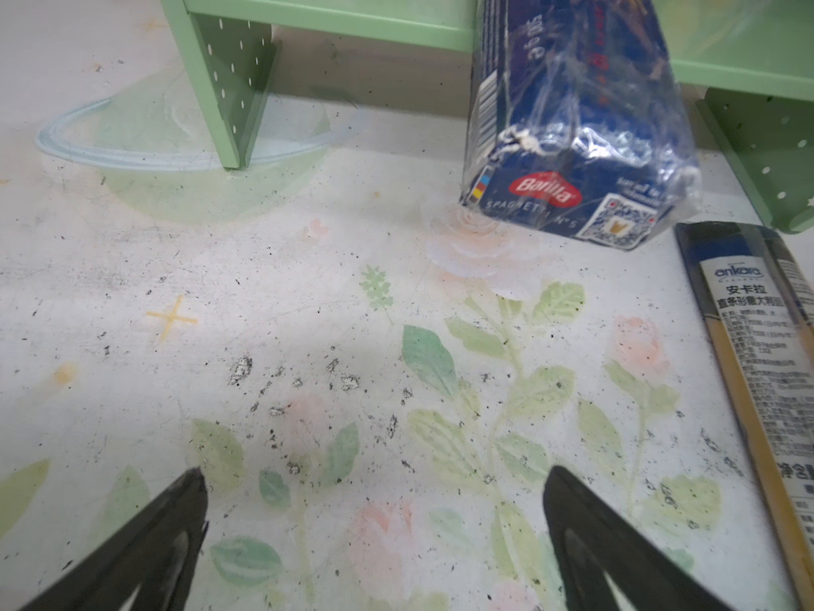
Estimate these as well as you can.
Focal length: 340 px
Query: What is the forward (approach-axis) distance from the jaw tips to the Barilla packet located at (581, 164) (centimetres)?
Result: Roughly 5.2 cm
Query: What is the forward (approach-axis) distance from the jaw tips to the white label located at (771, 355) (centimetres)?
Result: Roughly 12.7 cm
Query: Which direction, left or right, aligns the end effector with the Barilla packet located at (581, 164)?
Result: Right
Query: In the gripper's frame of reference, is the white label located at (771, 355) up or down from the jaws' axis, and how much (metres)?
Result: 0.050 m down
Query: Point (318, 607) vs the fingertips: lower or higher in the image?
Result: Lower
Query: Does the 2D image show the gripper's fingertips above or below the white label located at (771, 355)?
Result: Below
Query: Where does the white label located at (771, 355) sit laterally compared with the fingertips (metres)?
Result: 0.265 m to the right
